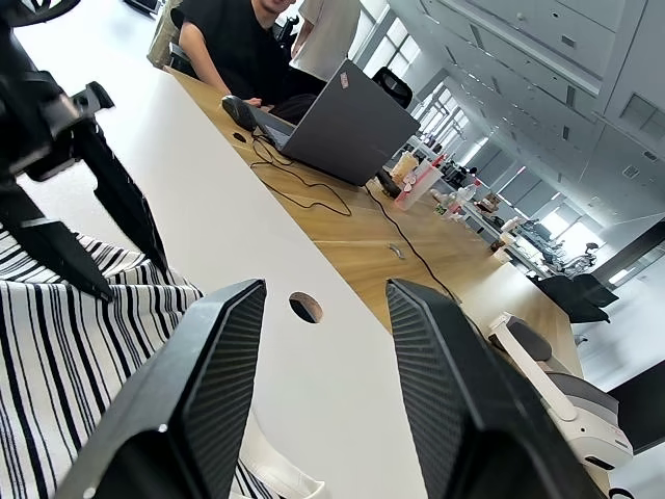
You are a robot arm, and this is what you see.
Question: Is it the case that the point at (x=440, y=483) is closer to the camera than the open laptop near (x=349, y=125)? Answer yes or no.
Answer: Yes

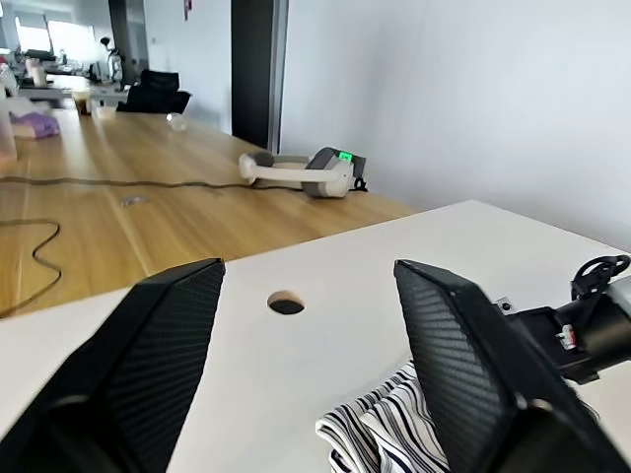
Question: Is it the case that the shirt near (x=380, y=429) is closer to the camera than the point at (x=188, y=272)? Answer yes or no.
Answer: No

